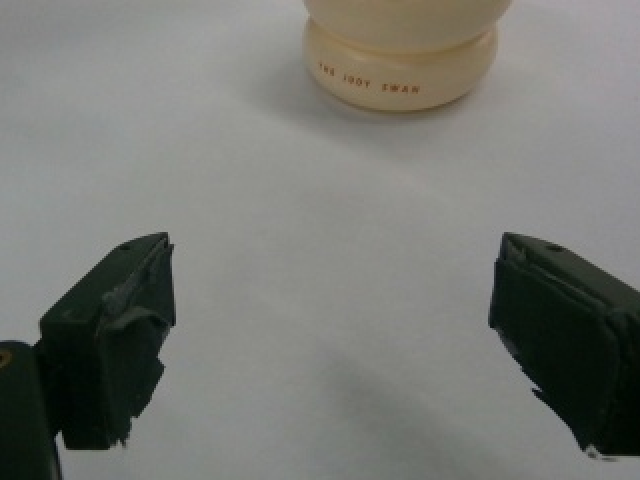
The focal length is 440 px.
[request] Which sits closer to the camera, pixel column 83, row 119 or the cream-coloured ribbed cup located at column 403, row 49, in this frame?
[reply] cream-coloured ribbed cup located at column 403, row 49
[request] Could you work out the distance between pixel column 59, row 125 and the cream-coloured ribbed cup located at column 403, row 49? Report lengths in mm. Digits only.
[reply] 190
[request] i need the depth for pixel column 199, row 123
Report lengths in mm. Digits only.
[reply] 235
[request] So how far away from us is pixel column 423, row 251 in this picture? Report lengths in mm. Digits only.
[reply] 182
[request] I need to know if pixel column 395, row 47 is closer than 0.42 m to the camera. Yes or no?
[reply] Yes
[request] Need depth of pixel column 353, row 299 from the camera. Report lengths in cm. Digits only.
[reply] 17.0
